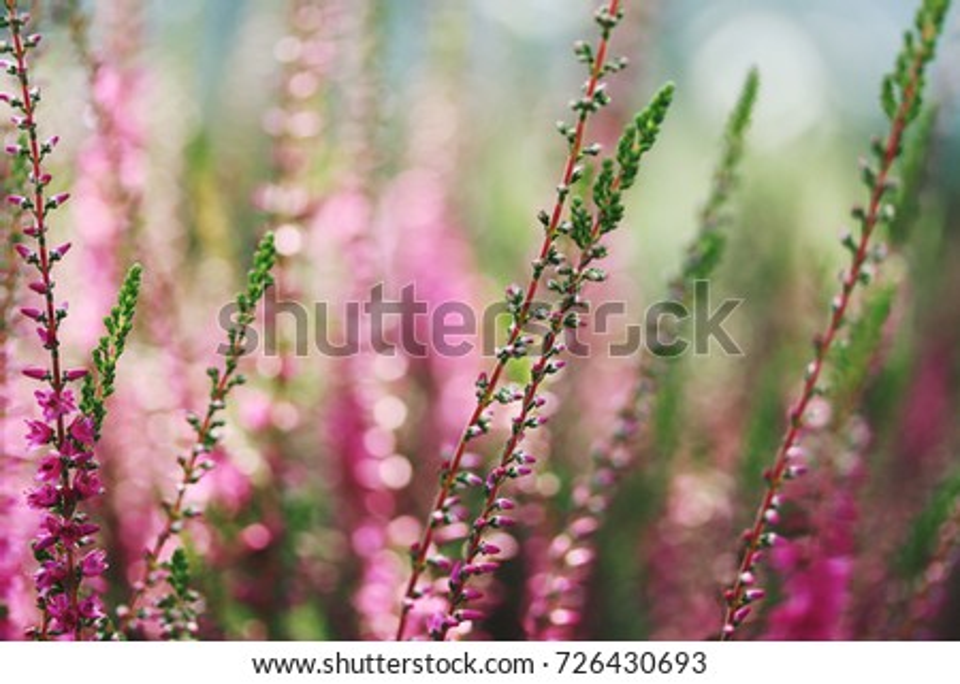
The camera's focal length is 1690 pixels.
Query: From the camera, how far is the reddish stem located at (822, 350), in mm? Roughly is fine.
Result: 326
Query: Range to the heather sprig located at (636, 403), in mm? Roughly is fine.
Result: 392
